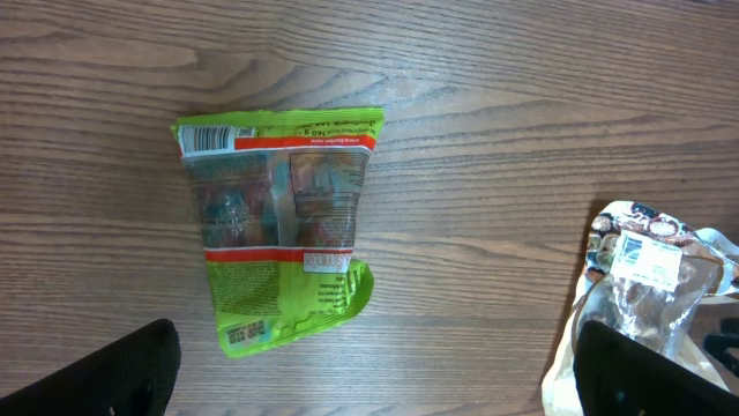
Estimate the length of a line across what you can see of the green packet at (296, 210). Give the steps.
True span ~ 15.3 cm
Edges: (275, 112), (323, 330)
Span in pixels = sqrt((323 - 275)**2 + (330 - 112)**2) = 223 px
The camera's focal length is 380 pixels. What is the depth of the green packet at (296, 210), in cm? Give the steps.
Depth = focal length * true span / span in pixels = 380 * 15.3 / 223 = 26.1 cm
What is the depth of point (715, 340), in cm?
29.4
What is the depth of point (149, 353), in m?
0.083
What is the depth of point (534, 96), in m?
0.298
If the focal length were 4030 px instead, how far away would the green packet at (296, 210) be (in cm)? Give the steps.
Depth = focal length * true span / span in pixels = 4030 * 15.3 / 223 = 276.5 cm
